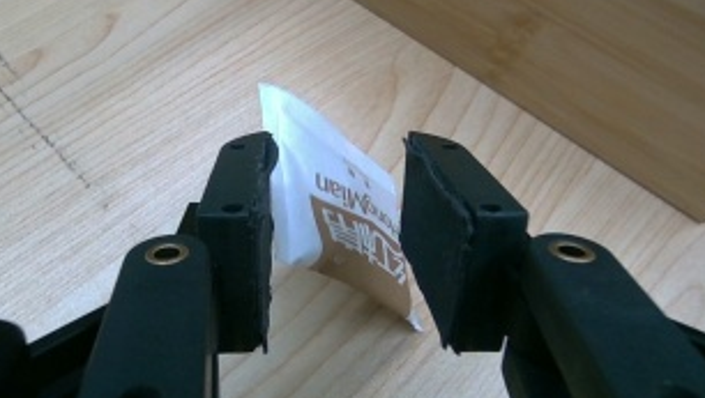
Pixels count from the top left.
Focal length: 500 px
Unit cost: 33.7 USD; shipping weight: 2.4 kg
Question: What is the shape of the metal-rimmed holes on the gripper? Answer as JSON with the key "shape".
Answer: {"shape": "round"}

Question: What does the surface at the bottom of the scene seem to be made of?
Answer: Light-coloured wood

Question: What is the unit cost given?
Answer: The unit cost is 33.7 USD.

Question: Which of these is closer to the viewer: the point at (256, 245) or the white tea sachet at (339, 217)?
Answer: the point at (256, 245)

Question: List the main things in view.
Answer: Black gripper jaws, a white and brown printed sachet, a pale wooden surface, a darker wooden board

